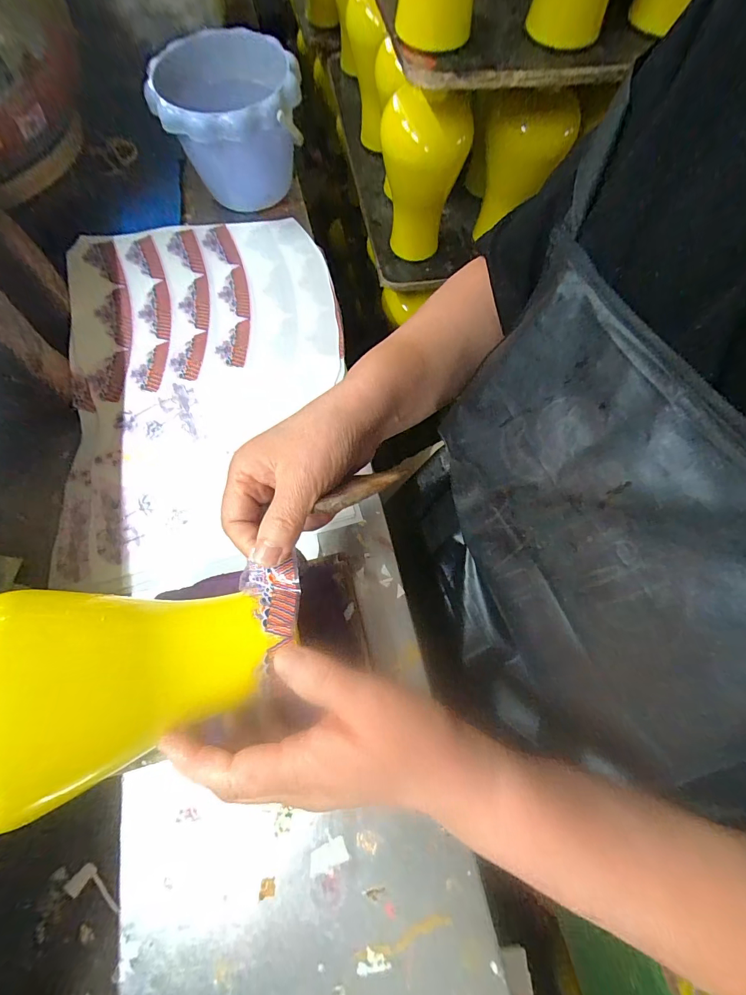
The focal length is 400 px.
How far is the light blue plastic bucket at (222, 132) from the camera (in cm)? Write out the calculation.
Opposite edges: (237, 27), (237, 213)
Physical span: about 21.6 cm
Apparent span = 213 - 27 = 186 px
Distance = focal length * physical span / apparent span = 400 * 21.6 / 186 = 46.5 cm
